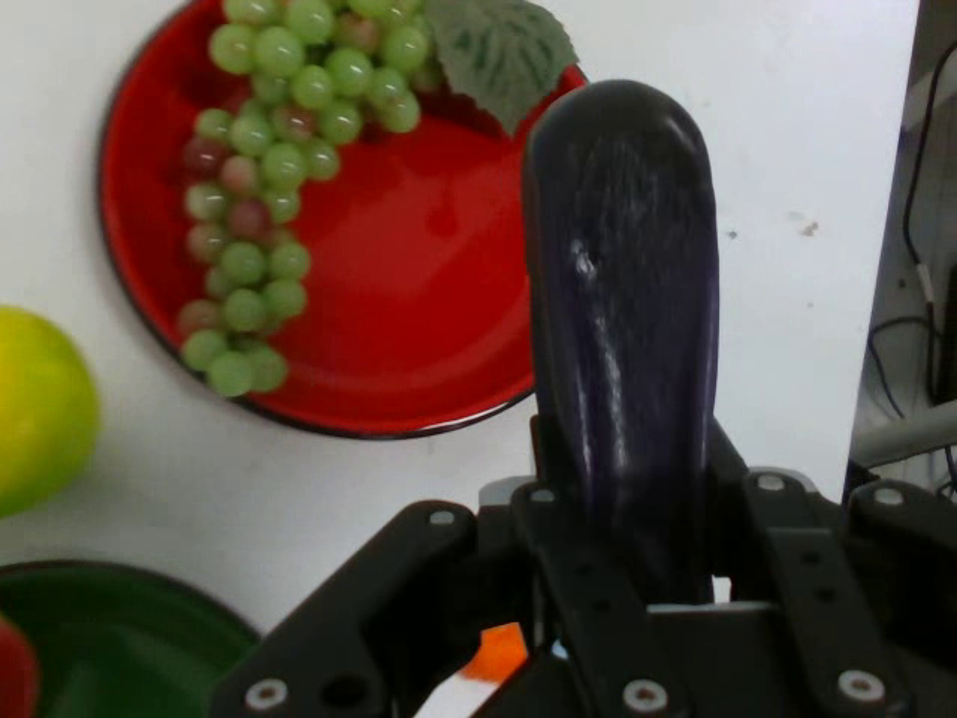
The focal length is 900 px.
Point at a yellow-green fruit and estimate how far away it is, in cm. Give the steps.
Position in the image: (38, 404)
Opposite edges: (50, 320), (50, 495)
Size in the image = 495 - 320 = 175 px
Real size ≈ 6.5 cm
Distance from the camera = focal length * real size / size in the image = 900 * 6.5 / 175 = 33.4 cm
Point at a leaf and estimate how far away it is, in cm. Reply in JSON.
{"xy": [501, 53], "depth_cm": 42.7}
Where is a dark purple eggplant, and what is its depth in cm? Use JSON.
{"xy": [621, 283], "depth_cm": 16.2}
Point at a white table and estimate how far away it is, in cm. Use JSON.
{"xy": [808, 150], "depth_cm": 50.0}
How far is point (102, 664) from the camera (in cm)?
34.4
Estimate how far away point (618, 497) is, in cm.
16.3
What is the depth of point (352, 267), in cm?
41.7
